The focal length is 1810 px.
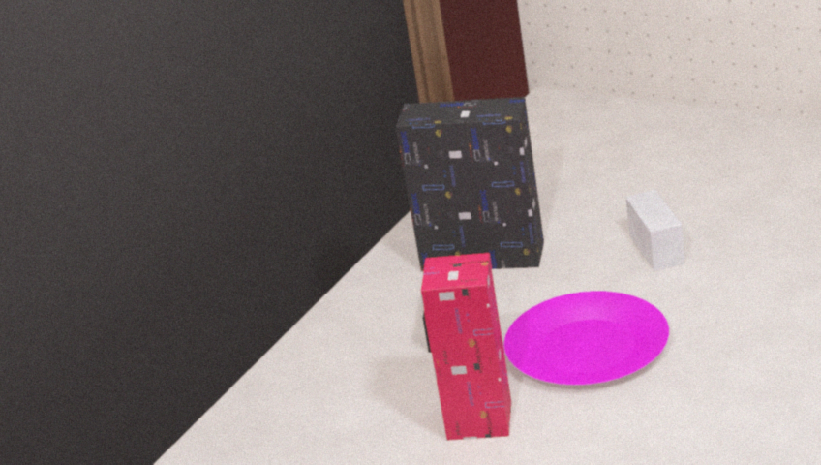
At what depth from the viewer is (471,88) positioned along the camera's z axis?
4833 millimetres

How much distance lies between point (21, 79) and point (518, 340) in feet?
2.198

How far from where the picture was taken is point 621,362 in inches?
83.57

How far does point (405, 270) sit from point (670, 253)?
351 millimetres

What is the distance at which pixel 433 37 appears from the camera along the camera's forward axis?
141.31 inches

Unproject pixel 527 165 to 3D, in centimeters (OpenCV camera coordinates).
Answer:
(14.7, -8.5, 227.6)

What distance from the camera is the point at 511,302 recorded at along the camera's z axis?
227.8 cm

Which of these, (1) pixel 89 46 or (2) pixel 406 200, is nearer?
(1) pixel 89 46

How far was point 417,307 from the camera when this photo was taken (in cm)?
230.1

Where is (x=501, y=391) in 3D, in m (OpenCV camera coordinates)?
(0.101, 0.177, 2.008)

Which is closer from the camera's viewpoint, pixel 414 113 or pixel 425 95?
pixel 414 113

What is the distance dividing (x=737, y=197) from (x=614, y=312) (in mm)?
317

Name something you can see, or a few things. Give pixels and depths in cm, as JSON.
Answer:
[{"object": "plate", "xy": [586, 337], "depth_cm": 217.9}]

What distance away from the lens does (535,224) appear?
232.6 cm

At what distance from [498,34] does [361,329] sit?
292.9cm

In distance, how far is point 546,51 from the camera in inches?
108.22

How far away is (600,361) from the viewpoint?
2.131 metres

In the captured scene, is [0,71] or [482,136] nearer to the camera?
[0,71]
